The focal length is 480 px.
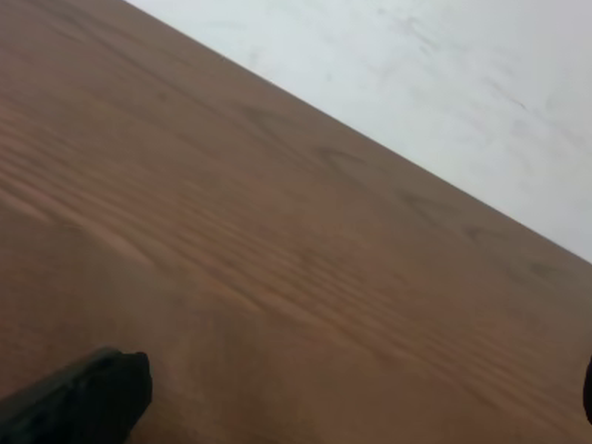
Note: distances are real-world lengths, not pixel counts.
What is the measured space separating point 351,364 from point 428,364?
0.072 m

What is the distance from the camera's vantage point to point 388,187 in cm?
54.2

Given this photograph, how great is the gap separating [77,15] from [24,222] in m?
0.289

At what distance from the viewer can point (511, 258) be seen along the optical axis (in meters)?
0.559

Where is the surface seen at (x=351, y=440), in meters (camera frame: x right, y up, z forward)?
(0.033, -0.129, 0.285)

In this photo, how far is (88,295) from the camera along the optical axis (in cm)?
28.1

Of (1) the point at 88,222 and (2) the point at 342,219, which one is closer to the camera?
(1) the point at 88,222

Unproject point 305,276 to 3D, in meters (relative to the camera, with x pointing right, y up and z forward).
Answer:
(0.009, -0.041, 0.371)

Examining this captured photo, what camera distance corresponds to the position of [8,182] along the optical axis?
312 millimetres

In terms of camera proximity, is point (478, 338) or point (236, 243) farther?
point (478, 338)

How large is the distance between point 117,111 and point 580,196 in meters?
0.576

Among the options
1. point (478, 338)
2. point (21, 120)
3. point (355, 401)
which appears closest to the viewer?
point (355, 401)

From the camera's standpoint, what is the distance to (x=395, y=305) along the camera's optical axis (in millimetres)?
394

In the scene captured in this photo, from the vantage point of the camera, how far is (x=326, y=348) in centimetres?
32.8

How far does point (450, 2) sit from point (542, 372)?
15.62 inches

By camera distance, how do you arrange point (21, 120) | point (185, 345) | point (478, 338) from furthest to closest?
point (478, 338) > point (21, 120) > point (185, 345)

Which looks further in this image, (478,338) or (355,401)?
(478,338)

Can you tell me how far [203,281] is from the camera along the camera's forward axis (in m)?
0.322

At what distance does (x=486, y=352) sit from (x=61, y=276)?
1.067 ft

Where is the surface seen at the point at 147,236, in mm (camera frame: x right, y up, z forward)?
(-94, -9, 330)

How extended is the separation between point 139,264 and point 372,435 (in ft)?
0.578

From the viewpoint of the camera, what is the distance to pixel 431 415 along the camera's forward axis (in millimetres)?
324

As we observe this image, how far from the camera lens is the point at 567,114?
0.555 meters
